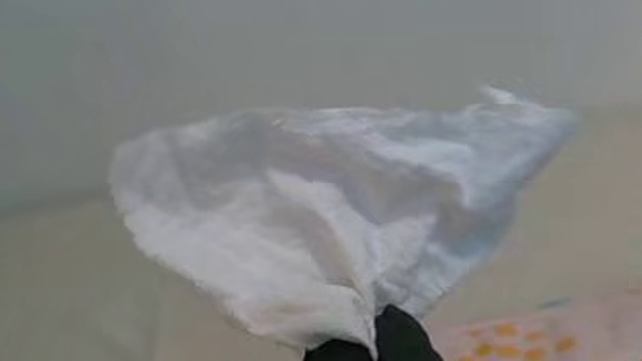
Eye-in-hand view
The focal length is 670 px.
Question: how big is the crumpled white tissue lengthwise
Roughly is fine. Use a full sentence.
Answer: The actual length of the crumpled white tissue is close to 7 centimetres.

Question: i need the depth for the crumpled white tissue
Roughly is fine. Use a full sentence.
Answer: The picture puts the crumpled white tissue at a depth of 11 centimetres.

